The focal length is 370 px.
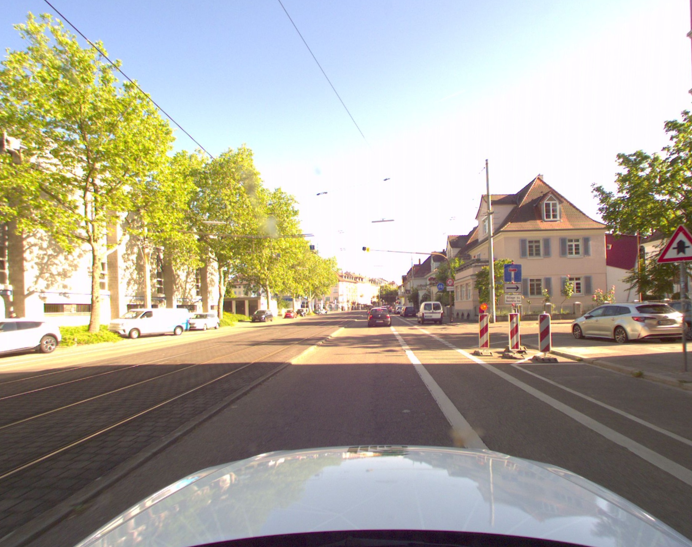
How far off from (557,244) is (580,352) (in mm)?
21496

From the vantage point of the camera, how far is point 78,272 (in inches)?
1060

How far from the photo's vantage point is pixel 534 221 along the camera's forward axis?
29.1 meters

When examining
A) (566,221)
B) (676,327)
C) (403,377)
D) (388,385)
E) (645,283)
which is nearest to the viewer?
(388,385)

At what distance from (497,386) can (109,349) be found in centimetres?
1699

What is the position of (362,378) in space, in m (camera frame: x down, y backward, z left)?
(2.20, -7.62, -0.38)

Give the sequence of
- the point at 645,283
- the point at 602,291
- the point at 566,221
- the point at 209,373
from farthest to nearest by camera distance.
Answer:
1. the point at 566,221
2. the point at 602,291
3. the point at 645,283
4. the point at 209,373

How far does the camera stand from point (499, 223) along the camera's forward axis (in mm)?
31630

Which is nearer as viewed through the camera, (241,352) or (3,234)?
(241,352)

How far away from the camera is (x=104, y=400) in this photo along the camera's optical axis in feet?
20.1

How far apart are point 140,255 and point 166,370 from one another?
93.9ft

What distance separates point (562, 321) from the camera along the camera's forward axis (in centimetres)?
2369

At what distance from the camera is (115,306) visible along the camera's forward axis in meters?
29.5

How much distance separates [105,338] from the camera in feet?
68.8

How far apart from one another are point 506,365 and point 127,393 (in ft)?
26.7

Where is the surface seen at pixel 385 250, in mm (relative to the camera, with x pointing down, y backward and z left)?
(-1642, -27983, -3130)

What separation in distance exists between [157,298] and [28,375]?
28.7 metres

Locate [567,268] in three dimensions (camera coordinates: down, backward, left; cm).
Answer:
(-35, -2817, -1768)

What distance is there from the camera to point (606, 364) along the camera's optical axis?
27.1ft

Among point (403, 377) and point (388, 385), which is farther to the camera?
point (403, 377)

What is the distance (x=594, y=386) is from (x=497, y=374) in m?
1.83

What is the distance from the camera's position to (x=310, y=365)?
953cm

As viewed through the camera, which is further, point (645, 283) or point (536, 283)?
point (536, 283)
